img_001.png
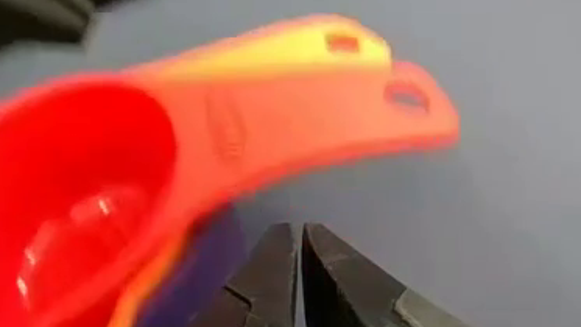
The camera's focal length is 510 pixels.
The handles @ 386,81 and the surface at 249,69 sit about four centimetres from each other.
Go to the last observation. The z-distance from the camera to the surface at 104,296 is ten centimetres.
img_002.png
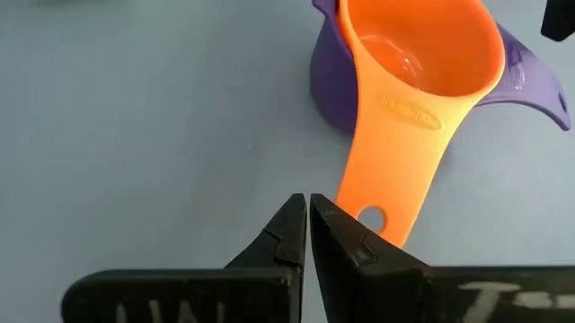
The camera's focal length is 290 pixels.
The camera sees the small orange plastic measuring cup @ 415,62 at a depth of seventeen centimetres.
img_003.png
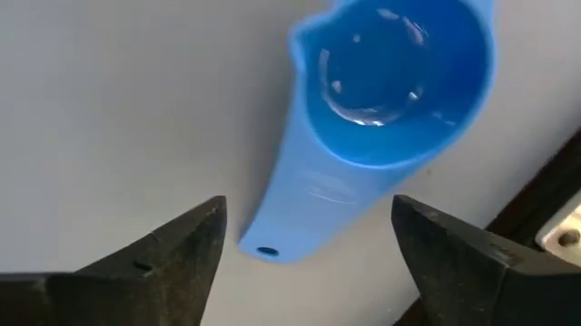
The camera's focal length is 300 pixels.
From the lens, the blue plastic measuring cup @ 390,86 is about twelve centimetres away.
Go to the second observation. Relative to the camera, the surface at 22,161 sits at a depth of thirteen centimetres.
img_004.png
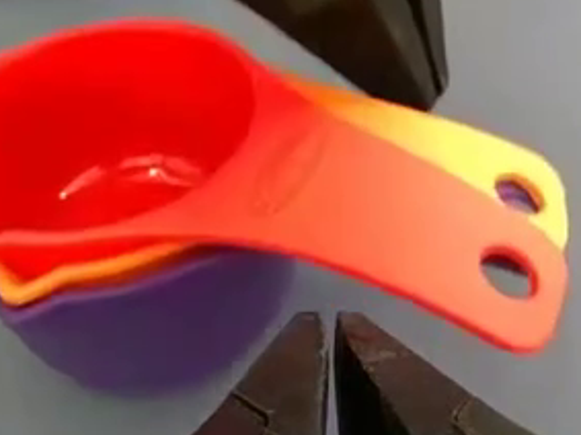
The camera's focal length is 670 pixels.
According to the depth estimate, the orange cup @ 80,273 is twelve centimetres from the camera.
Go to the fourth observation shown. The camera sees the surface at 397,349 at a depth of nine centimetres.
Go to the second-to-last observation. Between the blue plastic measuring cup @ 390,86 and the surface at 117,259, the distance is eleven centimetres.
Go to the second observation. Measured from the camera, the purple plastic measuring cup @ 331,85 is fourteen centimetres away.
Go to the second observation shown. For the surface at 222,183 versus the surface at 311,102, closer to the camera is the surface at 222,183.
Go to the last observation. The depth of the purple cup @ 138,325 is thirteen centimetres.
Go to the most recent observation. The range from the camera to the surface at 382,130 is fourteen centimetres.
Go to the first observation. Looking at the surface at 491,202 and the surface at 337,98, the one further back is the surface at 491,202.
